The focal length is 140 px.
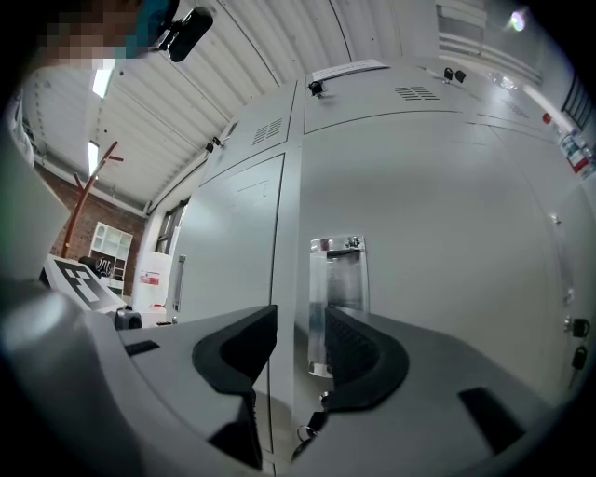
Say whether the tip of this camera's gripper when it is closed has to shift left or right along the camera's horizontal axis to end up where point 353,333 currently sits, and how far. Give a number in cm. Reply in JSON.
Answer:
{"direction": "right", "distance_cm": 3.5}

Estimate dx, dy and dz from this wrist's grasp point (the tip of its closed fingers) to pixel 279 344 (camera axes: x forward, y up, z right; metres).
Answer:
(0.003, -0.045, -0.011)

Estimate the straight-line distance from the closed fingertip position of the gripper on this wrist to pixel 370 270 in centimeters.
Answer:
7.1

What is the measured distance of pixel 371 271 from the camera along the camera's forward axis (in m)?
0.110

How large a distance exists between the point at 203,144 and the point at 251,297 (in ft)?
7.753

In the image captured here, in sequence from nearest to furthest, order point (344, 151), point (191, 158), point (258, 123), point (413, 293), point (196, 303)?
point (413, 293)
point (344, 151)
point (196, 303)
point (258, 123)
point (191, 158)

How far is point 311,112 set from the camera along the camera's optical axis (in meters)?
0.208

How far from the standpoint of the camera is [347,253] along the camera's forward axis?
0.117 metres

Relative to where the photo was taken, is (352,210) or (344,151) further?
(344,151)

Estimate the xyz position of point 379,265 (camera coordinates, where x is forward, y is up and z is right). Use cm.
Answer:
(10.9, -2.4, 6.8)

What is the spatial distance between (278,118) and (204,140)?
6.764 ft

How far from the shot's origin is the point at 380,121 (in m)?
0.140

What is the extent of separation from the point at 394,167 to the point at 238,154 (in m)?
0.287

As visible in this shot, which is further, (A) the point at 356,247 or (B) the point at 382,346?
(A) the point at 356,247

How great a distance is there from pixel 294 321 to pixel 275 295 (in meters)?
0.031

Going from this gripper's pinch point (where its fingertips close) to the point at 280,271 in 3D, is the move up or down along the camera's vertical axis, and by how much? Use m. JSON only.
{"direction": "up", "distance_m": 0.019}

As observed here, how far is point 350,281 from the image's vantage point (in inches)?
4.34

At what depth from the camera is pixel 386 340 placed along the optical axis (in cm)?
4.7

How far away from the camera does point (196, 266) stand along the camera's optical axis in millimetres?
198

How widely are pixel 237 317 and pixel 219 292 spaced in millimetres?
107

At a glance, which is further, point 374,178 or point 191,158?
point 191,158

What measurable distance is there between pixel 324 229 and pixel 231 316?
99mm

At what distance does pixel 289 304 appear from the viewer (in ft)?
0.391

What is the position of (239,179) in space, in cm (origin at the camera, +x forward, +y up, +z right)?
(22.0, 9.8, -10.2)

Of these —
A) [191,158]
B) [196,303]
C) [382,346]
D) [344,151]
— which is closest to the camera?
[382,346]

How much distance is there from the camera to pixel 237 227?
0.590 feet

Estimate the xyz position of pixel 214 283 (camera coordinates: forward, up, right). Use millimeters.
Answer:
(168, -63, -115)
